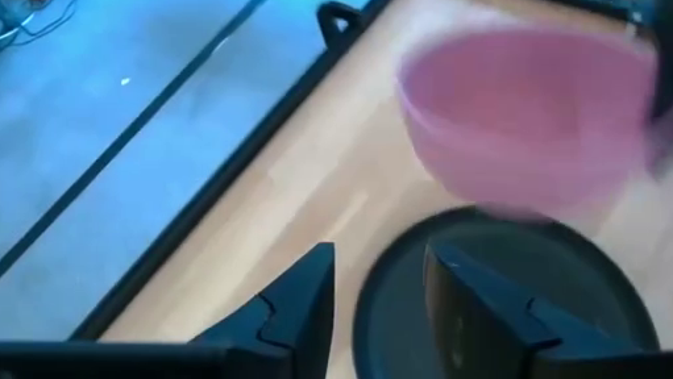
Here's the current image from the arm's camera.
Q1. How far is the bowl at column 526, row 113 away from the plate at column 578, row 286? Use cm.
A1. Just about 20.0 cm.

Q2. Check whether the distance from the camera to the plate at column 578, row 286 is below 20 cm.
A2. No.

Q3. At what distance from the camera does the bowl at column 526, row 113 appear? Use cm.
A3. 28.6 cm.

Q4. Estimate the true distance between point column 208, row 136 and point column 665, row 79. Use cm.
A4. Approximately 161.3 cm.

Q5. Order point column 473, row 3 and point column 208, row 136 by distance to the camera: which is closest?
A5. That's point column 473, row 3.

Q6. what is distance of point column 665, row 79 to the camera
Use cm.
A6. Roughly 20.6 cm from the viewpoint.

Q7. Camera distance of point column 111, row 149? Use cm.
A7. 174.0 cm or so.

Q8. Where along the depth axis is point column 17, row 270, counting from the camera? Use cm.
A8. About 154.4 cm.

